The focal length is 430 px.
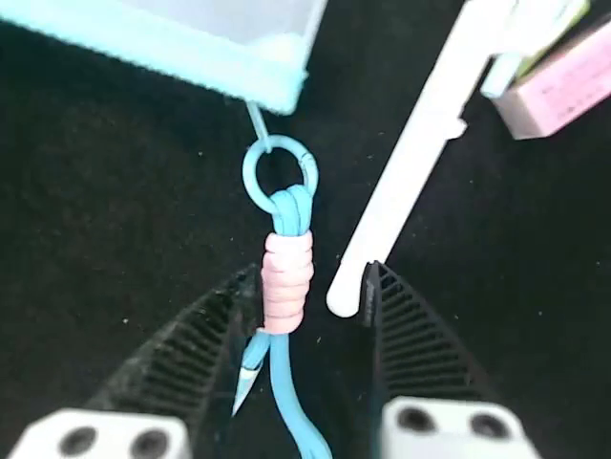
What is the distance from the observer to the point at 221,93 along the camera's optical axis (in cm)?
12.9

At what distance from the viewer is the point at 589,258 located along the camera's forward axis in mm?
149

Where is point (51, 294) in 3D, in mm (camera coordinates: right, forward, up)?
(-80, 140, -22)

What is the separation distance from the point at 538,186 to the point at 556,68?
0.040 metres

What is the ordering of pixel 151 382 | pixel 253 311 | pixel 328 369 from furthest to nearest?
pixel 328 369 > pixel 253 311 > pixel 151 382

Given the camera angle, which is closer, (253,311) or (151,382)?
(151,382)

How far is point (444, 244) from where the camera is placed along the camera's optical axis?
0.145 meters

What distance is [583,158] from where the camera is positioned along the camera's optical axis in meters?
0.140

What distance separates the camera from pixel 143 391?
8.5 centimetres

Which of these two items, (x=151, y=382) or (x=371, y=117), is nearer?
(x=151, y=382)

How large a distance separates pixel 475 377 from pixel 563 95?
80mm

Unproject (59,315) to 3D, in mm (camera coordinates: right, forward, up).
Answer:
(-79, 142, -30)

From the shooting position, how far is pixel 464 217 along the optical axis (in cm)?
14.3

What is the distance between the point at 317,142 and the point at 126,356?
3.76 inches

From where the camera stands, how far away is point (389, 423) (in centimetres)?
7.5

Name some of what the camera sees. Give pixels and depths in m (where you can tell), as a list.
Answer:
- blue cord (289, 216)
- white pen (420, 144): 0.126 m
- pink bead (287, 278): 0.126 m
- blue ring (277, 170)

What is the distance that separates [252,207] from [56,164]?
60mm

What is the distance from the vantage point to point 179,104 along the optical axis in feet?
0.423
